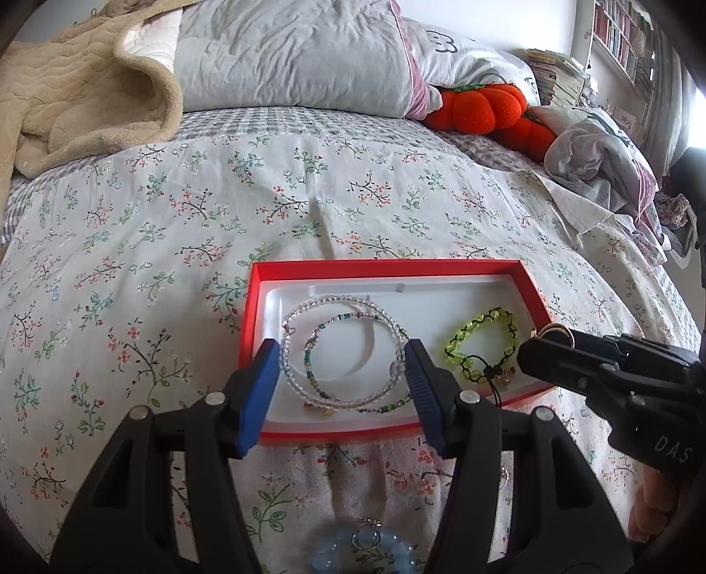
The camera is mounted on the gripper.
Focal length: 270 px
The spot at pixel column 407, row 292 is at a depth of 0.16 m.
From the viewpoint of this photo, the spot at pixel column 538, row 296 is 0.15 m away.
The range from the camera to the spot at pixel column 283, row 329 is 0.14 m.
